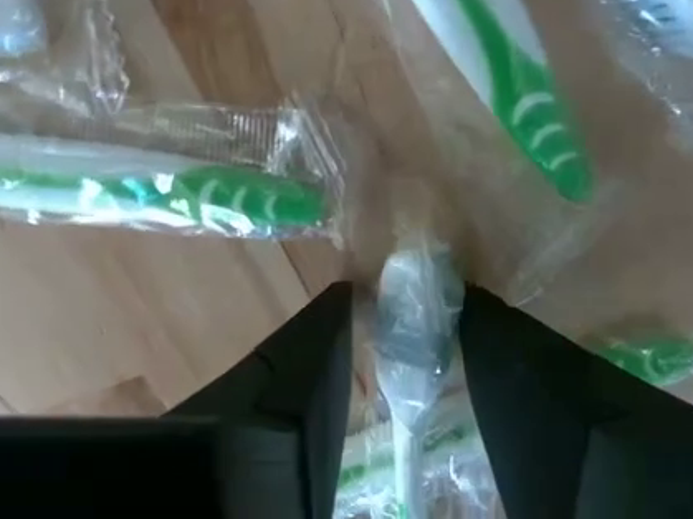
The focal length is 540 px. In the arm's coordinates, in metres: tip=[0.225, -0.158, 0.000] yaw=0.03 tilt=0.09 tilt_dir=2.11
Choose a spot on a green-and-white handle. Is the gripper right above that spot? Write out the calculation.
Green-and-white handle: at (450, 438)
Where the gripper would land: (409, 319)
Offset right in the image ≈ 0.008 m
Offset up in the image ≈ -0.021 m
Image right, in the arm's axes = (cos(yaw), sin(yaw)) = (cos(0.03), sin(0.03)) = (1.000, 0.030)
Image up, in the arm's axes = (-sin(yaw), cos(yaw)) = (-0.030, 1.000)
Move = offset right × image right + offset up × image up = 0.008 × (1.000, 0.030) + (-0.021) × (-0.030, 1.000) = (0.009, -0.021) m
Goal = tip + move = (0.225, -0.158) + (0.009, -0.021) = (0.234, -0.179) m
Length of the move = √(0.009² + (-0.021)²) = 0.023 m
Lined up (within 0.02 m)? 0.023 ≥ 0.02, so no
